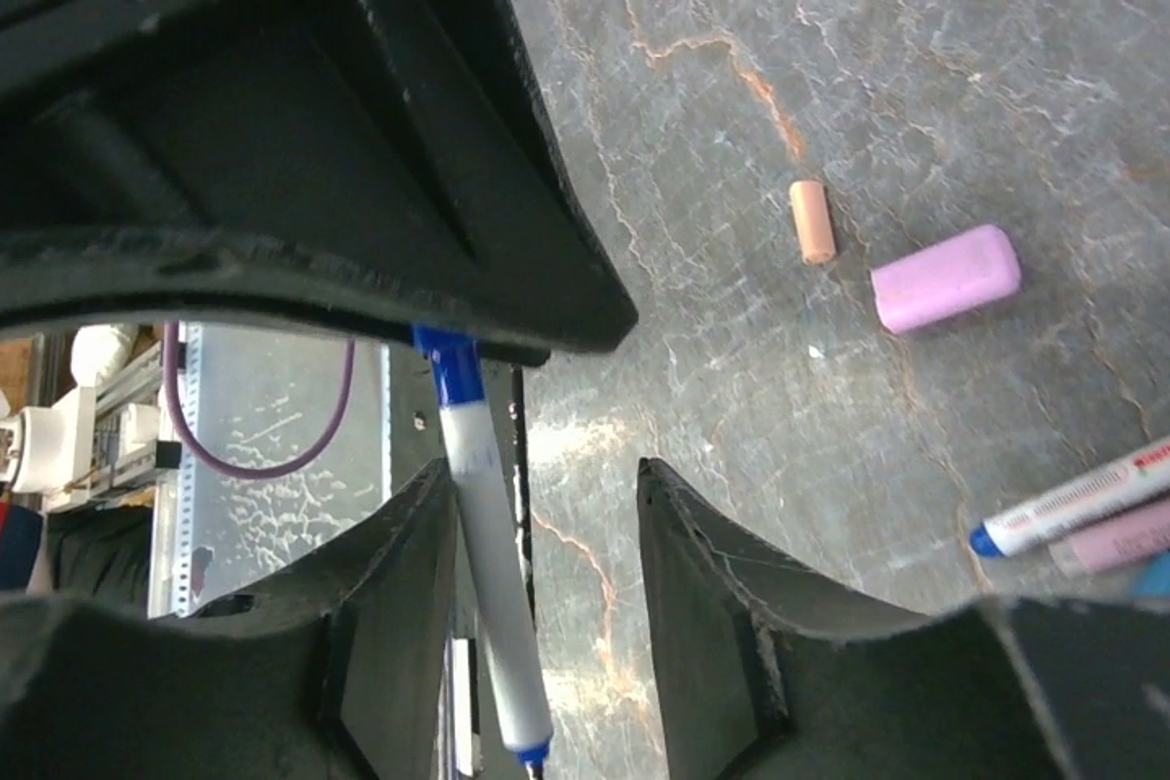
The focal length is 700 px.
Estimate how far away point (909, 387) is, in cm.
24.2
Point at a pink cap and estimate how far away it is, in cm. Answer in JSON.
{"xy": [944, 277], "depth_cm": 22.1}
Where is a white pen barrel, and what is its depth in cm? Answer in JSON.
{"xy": [491, 553], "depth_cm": 13.0}
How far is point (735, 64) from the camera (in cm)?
30.8
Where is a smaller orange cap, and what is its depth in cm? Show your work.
Position in the image: (811, 221)
Edge pixels: (805, 181), (820, 262)
Span in the image = sqrt((820 - 805)**2 + (262 - 181)**2) = 82 px
True span ~ 3.2 cm
Depth = focal length * true span / span in the image = 700 * 3.2 / 82 = 27.3 cm
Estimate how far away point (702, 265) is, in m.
0.307
